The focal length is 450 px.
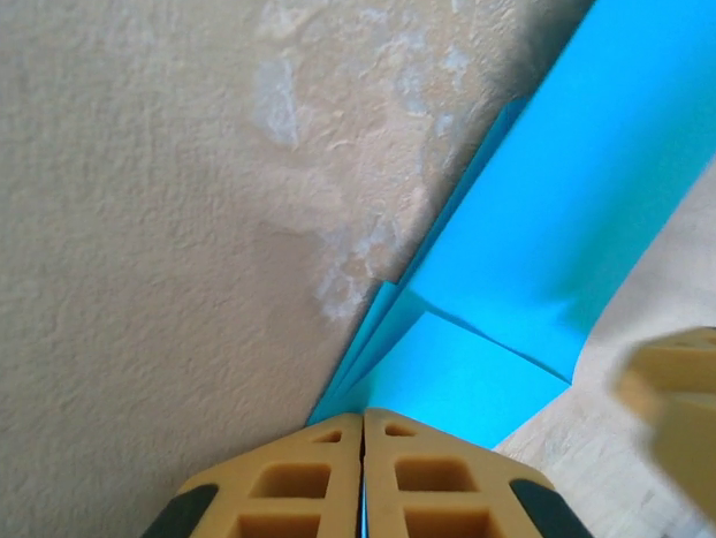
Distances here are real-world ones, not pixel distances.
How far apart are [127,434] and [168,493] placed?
1.5 cm

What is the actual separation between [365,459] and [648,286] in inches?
5.95

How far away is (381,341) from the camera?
0.09 meters

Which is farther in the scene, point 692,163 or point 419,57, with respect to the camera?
point 692,163

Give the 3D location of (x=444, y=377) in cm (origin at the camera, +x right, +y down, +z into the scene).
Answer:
(2.1, 2.6, 10.7)

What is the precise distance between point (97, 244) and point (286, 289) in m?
0.03

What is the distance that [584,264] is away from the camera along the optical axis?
0.13 meters

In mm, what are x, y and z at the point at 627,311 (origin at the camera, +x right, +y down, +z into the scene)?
(101, 16, 168)

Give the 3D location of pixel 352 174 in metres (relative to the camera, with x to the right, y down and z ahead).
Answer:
(-0.001, -0.015, 0.073)

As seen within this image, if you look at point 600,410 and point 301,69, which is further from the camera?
point 600,410

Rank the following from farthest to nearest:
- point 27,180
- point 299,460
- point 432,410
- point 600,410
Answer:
point 600,410 → point 432,410 → point 299,460 → point 27,180

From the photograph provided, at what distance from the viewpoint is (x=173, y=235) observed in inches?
2.32

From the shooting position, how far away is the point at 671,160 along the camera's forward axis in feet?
0.47

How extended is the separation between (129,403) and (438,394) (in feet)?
0.23

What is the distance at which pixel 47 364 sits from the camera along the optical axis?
0.06 metres

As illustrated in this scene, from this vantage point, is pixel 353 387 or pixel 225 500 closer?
pixel 225 500

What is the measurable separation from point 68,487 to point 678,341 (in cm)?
14.1

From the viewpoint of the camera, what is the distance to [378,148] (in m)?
0.07

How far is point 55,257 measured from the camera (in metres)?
0.05

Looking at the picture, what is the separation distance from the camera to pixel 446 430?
0.381ft

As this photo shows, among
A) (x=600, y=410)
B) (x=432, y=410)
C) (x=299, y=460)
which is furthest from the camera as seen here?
(x=600, y=410)

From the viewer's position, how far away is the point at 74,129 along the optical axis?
0.05 m
